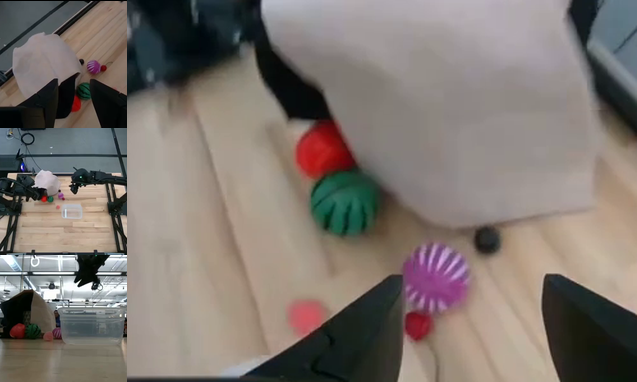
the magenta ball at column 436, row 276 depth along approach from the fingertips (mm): 194
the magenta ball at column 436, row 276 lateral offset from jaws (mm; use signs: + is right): -16
